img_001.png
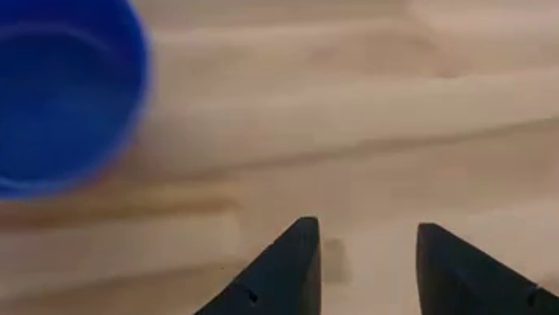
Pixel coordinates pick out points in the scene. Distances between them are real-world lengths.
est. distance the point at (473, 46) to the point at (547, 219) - 4.7 inches.
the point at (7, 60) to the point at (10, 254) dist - 4.0 inches.
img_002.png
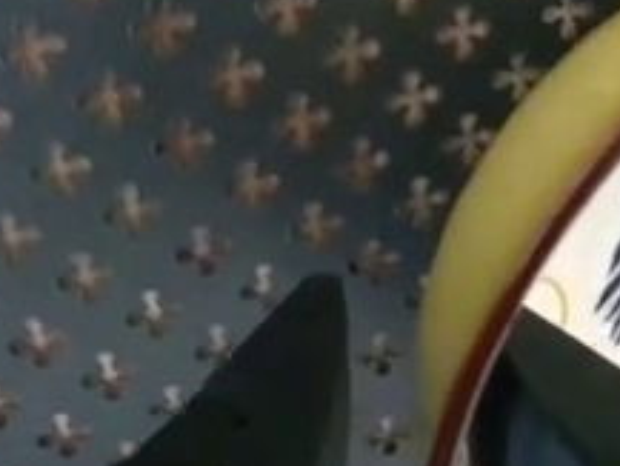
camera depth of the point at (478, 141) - 5.3 inches.
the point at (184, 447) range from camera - 2.7 inches.
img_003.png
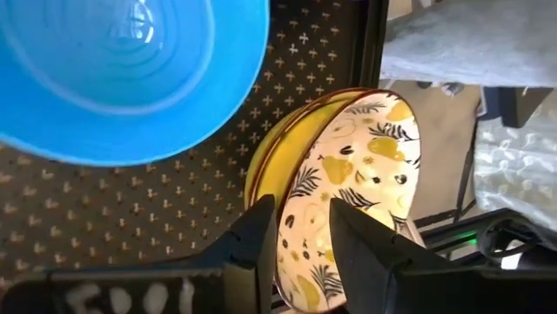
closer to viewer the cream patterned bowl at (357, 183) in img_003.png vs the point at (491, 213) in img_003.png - The cream patterned bowl at (357, 183) in img_003.png.
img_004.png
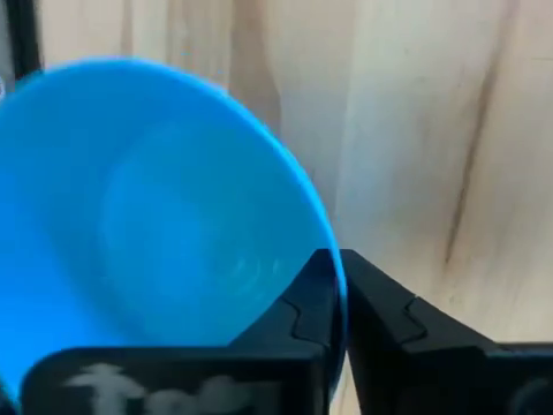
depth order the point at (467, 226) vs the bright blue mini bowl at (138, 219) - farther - The bright blue mini bowl at (138, 219).
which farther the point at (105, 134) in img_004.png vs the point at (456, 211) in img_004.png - The point at (105, 134) in img_004.png.
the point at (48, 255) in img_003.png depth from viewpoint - 5.9 inches.
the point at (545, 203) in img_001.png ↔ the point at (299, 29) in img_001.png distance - 7.3 inches.
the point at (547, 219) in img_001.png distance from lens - 11.6 inches.
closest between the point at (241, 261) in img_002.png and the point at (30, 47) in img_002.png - The point at (30, 47) in img_002.png.
